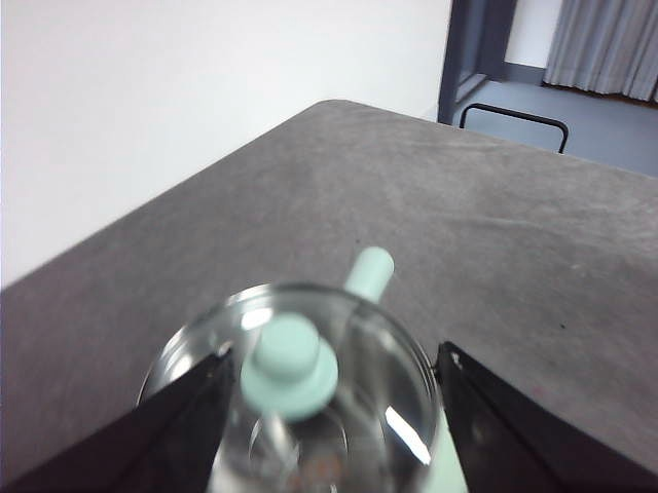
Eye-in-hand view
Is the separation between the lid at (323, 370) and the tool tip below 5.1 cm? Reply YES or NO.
NO
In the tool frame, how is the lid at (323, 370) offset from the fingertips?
left by 0.8 cm, then down by 7.0 cm, then forward by 9.4 cm
